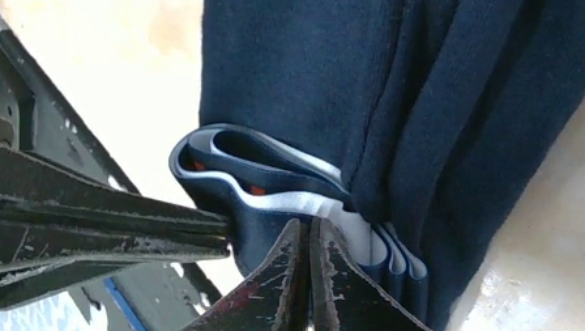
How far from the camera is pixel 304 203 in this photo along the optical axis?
0.475 ft

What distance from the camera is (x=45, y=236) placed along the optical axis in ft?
0.45

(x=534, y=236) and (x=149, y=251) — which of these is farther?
(x=149, y=251)

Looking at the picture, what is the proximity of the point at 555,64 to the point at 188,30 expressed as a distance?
12.6 cm

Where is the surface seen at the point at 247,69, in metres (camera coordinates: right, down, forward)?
(-0.012, -0.026, 0.155)

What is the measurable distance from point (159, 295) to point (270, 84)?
15.1 centimetres

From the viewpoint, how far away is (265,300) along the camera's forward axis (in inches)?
3.57

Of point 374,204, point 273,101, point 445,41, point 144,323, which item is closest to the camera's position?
point 445,41

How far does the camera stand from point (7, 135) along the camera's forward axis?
0.635 feet

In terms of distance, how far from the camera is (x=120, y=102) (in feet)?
0.80

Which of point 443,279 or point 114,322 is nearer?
point 443,279

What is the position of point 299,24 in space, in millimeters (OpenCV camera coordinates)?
(2, -35, 140)

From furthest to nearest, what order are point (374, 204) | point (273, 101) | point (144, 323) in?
point (144, 323), point (273, 101), point (374, 204)

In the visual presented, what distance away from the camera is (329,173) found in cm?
14.4

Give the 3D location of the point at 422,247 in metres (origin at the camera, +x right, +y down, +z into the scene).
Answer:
(0.031, 0.020, 0.133)

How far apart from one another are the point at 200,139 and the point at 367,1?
0.06 metres

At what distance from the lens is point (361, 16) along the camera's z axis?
0.13 metres

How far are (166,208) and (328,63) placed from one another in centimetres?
5.8

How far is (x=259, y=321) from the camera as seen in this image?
8.3 centimetres

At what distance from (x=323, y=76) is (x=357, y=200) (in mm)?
32

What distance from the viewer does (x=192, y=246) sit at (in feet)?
0.51

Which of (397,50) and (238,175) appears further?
(238,175)
